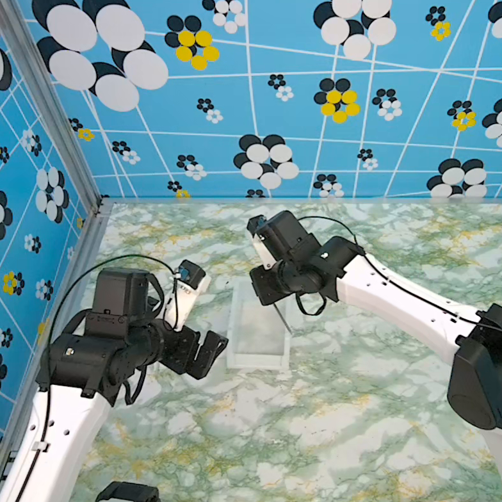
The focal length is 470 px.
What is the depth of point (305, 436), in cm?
85.5
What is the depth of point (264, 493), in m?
0.794
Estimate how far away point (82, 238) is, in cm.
121.4
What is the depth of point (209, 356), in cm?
65.4
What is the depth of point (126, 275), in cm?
55.1
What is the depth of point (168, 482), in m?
0.805
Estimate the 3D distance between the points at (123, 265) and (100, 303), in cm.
57.5
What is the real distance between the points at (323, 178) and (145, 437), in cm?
72.6
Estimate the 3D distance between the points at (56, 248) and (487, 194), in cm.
110.1
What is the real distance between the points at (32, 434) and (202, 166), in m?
0.827
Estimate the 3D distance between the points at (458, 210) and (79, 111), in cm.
94.2
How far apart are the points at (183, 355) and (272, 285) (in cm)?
20.1
